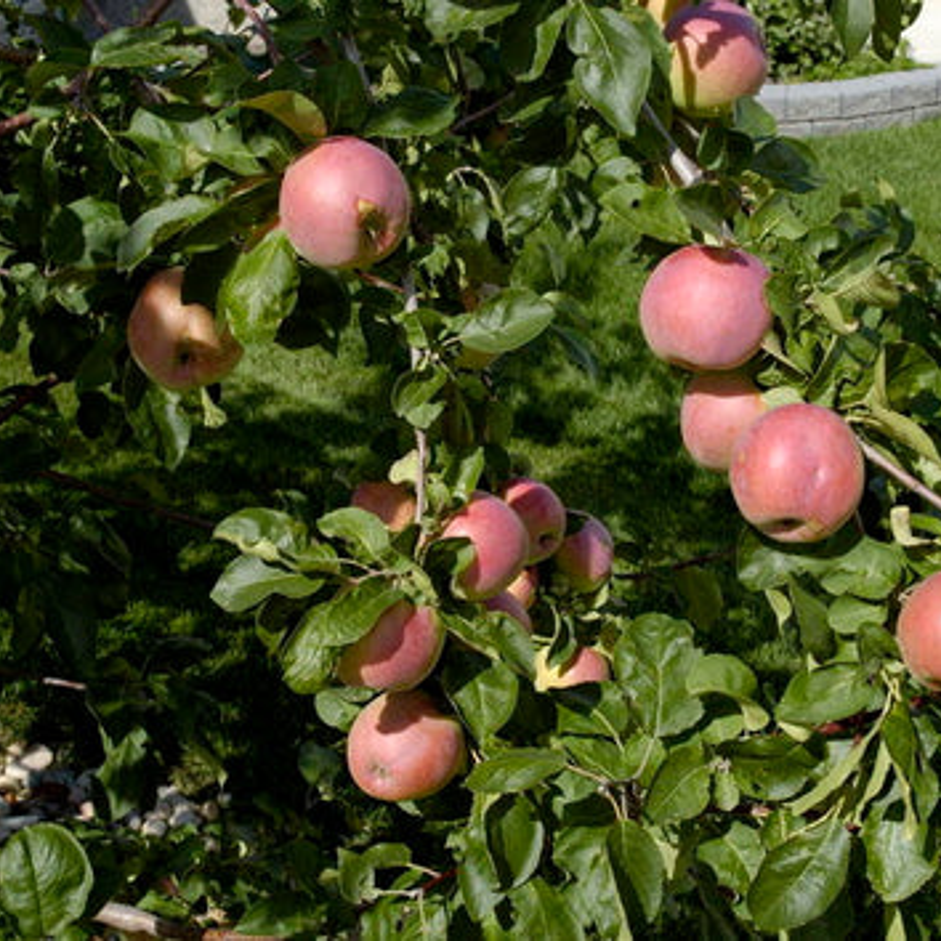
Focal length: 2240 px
Input: From this photo, how wide is the ripe apple at (798, 474)?
Output: 2.9 inches
Input: Before the grasp: does the cluster of apples at (416, 633) fit within a 10 inches grip aperture? Yes or no?
Output: yes
